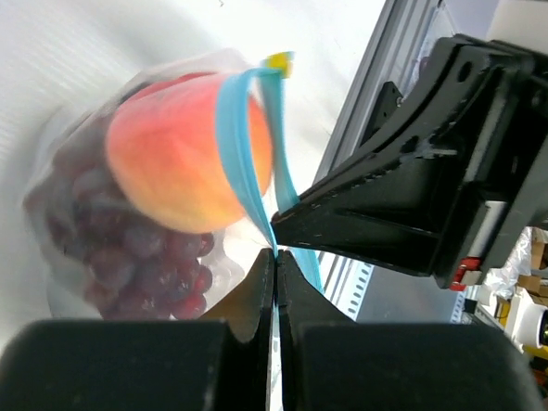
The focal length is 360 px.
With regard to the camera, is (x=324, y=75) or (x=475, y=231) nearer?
(x=475, y=231)

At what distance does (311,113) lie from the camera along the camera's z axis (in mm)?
410

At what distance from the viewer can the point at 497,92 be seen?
126mm

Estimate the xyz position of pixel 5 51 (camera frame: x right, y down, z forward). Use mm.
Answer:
(-167, -95, 228)

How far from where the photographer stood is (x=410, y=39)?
1.738 ft

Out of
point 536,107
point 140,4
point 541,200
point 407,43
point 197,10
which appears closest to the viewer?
point 536,107

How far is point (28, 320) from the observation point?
0.808 ft

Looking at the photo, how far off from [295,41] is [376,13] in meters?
0.166

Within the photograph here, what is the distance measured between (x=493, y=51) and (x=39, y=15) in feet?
0.869

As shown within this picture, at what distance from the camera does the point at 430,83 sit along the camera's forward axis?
0.155 m

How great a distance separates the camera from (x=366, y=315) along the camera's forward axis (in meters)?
0.517

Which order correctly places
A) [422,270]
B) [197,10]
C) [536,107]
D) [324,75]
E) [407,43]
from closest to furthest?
[536,107] → [422,270] → [197,10] → [324,75] → [407,43]

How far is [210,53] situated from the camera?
0.315 m

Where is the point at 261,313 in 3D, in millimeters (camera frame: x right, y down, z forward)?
(-3, 24, 82)

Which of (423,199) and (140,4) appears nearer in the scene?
(423,199)

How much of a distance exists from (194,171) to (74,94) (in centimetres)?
15.2

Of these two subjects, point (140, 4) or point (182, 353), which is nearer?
point (182, 353)

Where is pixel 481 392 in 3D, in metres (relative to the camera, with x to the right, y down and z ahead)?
(0.017, 0.016, 0.029)

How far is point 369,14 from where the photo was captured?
1.531 feet

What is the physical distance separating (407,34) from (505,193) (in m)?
0.467

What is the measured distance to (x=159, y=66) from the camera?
287mm

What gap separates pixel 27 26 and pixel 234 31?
16.4 cm

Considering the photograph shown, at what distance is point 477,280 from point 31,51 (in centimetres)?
29.1
